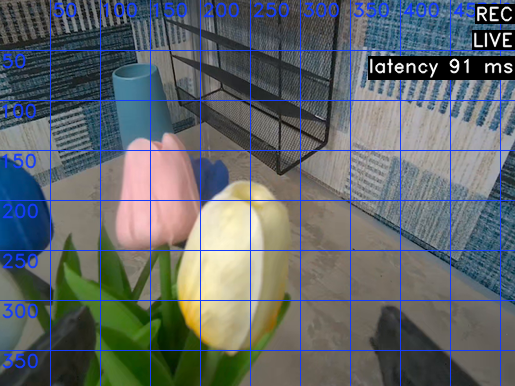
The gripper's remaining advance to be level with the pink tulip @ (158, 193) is 4.1 cm.
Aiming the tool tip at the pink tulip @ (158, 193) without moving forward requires 2.7 cm to the left and 1.7 cm up.
